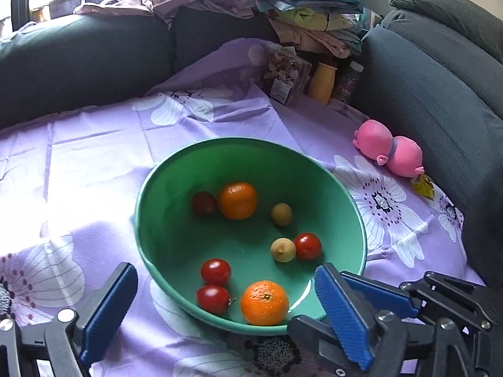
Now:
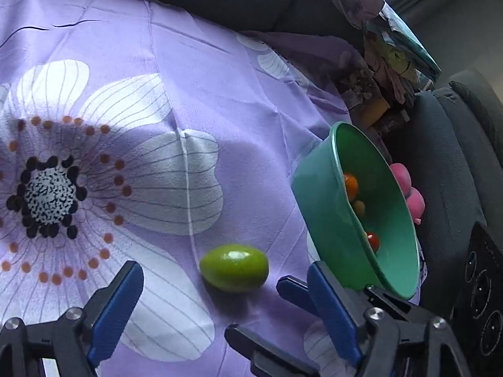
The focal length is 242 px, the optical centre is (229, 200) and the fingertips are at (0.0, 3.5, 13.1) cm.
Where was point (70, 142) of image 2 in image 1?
out of view
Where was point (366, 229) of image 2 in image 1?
[299, 232]
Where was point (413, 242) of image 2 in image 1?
[358, 222]
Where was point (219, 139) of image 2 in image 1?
[74, 231]
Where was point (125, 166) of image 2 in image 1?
[24, 273]
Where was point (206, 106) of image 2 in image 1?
[81, 201]
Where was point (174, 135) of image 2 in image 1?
[42, 243]
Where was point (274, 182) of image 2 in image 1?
[118, 247]
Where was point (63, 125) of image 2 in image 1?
out of view
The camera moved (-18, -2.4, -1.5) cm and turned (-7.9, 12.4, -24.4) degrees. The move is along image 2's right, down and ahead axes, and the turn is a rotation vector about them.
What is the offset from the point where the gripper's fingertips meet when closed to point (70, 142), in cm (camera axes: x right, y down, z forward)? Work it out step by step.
In image 1: out of view, so can't triangulate
Depth: about 11.6 cm
Right of the camera: about -9.2 cm
Down from the camera: about -3.4 cm
From the fingertips = (right, down, depth) - fingertips = (-9.2, -3.4, 11.6) - (0.0, 3.5, 13.1) = (-9.2, -6.9, -1.5) cm
Between the fingers? no
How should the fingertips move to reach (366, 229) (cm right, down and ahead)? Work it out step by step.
In image 1: (299, 232)
Lens distortion: too large to triangulate
Depth: about 30.3 cm
Right of the camera: about 19.6 cm
Down from the camera: about 4.2 cm
From the fingertips = (right, down, depth) - fingertips = (19.6, 4.2, 30.3) - (0.0, 3.5, 13.1) = (19.6, 0.7, 17.2) cm
Between the fingers? no
